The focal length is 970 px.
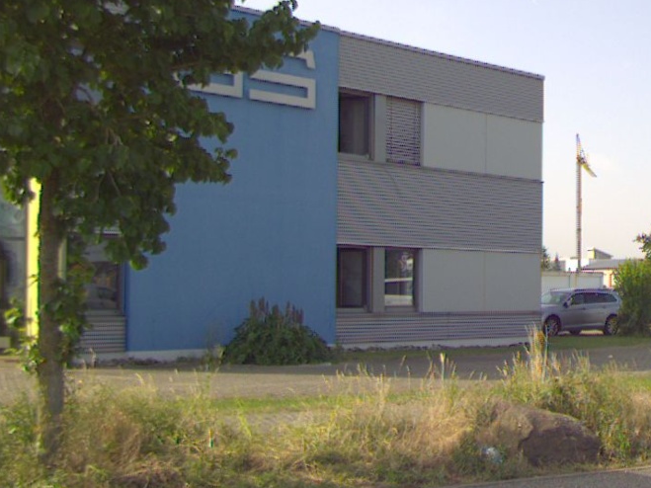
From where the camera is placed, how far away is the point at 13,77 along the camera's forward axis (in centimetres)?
699

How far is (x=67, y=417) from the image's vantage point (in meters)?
7.49

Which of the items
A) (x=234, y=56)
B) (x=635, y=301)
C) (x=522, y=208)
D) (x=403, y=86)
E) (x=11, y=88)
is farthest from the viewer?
(x=635, y=301)

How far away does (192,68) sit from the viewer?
717cm

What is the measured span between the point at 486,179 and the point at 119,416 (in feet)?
58.9

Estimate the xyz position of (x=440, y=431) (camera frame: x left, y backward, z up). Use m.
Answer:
(-0.95, -8.03, -1.49)

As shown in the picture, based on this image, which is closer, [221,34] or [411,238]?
[221,34]

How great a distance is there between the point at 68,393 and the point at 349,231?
14.8 meters

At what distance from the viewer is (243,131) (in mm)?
20535

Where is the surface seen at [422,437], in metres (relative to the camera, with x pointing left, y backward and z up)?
(-0.81, -8.08, -1.55)

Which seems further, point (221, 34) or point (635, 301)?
point (635, 301)

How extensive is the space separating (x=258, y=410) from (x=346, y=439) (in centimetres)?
246

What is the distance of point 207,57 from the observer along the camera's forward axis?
7.59 meters

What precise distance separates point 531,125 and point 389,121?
14.7 ft

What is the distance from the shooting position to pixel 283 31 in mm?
7333

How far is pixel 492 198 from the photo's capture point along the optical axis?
24.4 m

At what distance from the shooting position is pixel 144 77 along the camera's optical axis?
792 centimetres

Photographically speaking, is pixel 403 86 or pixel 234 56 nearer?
pixel 234 56

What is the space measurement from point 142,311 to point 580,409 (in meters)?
12.2

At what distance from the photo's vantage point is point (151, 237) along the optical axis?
7.12 metres

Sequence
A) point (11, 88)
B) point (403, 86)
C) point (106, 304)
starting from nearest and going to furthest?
point (11, 88), point (106, 304), point (403, 86)

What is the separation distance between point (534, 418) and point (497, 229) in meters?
17.0

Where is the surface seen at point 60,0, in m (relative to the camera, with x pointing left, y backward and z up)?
(1.64, -6.75, 1.49)
